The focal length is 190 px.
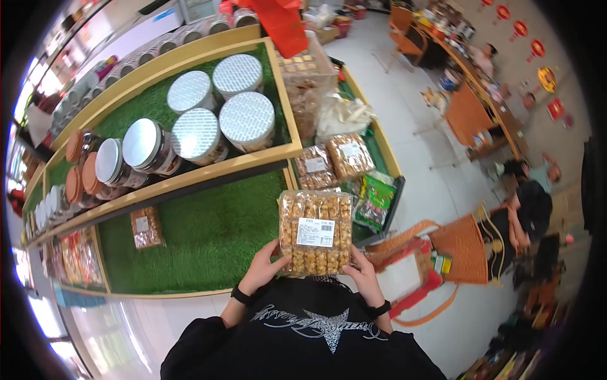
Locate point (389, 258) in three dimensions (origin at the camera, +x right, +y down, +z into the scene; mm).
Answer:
(465, 382, 901)

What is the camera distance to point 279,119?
1.269ft

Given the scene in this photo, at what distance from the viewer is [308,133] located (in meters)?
0.880

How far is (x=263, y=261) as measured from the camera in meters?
0.387

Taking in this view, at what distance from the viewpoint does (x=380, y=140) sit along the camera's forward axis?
930 mm

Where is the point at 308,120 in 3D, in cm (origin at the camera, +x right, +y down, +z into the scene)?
(2.8, -27.2, 78.4)

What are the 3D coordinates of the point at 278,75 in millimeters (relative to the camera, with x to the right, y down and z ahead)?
(-51, -247, 382)

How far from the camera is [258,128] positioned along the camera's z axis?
1.012 ft

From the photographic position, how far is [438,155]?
5.595ft

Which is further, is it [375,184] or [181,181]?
[375,184]

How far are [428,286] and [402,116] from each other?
69.76 inches

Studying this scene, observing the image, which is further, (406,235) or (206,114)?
(406,235)

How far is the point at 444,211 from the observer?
60.44 inches

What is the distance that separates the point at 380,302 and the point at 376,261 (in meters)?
0.665

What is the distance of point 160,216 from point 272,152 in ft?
2.302

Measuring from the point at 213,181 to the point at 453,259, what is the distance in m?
1.128

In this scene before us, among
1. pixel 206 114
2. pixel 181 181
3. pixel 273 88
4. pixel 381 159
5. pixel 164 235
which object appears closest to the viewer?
pixel 206 114

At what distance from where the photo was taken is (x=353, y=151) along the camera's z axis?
32.30 inches

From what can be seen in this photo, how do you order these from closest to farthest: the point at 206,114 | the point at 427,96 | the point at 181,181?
the point at 206,114, the point at 181,181, the point at 427,96

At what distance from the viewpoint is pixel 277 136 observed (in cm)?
39.2

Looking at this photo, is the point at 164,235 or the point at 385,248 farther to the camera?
the point at 385,248

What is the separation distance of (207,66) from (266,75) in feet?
0.553

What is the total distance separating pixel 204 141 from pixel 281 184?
0.491 m
